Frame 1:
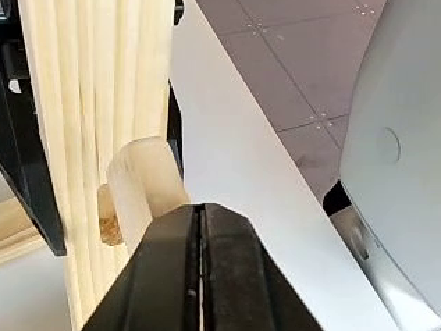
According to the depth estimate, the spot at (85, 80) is 116 millimeters from the camera.
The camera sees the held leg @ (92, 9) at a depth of 107 millimeters.
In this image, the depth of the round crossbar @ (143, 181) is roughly 105 millimeters.
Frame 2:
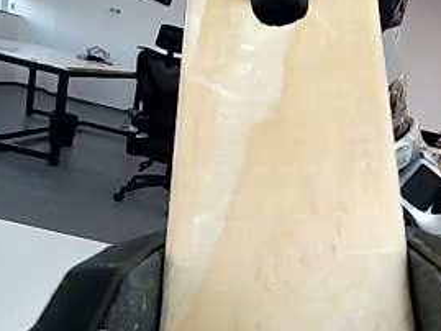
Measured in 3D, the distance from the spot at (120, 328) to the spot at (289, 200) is 34 millimeters.
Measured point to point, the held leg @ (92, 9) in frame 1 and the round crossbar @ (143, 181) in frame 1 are 45 millimeters apart.
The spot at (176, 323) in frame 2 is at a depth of 75 millimeters.
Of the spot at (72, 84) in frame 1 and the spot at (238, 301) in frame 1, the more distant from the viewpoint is the spot at (72, 84) in frame 1.
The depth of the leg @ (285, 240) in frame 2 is 80 millimeters.
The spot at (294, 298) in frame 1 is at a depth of 68 millimeters.
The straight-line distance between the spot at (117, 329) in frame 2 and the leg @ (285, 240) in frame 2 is 30 millimeters.
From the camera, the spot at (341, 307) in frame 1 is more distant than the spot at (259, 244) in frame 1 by 197 millimeters.
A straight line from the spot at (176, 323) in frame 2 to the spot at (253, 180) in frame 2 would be 27 millimeters long.
